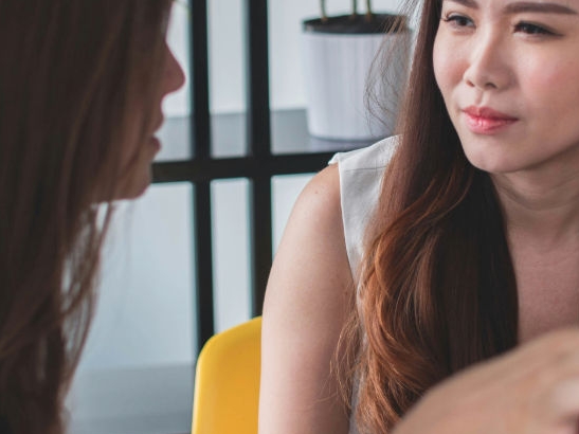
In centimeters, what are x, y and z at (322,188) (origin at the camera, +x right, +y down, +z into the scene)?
(4, -3, 168)

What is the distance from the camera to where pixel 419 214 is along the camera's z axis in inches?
65.2

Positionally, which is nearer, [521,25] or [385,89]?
[521,25]

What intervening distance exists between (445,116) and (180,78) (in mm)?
588

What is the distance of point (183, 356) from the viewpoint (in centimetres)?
299

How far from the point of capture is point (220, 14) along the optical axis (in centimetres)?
281

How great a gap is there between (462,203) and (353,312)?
0.19 m

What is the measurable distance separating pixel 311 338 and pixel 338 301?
57 millimetres

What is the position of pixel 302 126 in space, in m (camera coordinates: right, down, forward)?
(0.02, -0.17, 2.61)

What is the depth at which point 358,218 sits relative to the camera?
165cm

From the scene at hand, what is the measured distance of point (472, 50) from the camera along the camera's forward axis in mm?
1569

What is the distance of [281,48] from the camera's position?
2.86 metres

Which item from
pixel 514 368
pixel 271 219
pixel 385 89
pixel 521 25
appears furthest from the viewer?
pixel 271 219

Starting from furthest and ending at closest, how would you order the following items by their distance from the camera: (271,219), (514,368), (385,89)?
(271,219) > (385,89) > (514,368)

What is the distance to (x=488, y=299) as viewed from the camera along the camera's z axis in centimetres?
168

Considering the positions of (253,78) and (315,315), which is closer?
(315,315)

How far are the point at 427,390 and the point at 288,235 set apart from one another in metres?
0.25

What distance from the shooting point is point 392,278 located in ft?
5.29

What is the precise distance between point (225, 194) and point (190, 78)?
40 cm

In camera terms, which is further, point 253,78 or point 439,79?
point 253,78

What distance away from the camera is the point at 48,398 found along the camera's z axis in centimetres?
106

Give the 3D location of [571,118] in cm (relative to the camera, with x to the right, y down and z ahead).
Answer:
(32, -11, 160)

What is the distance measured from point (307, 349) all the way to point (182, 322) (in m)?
1.38
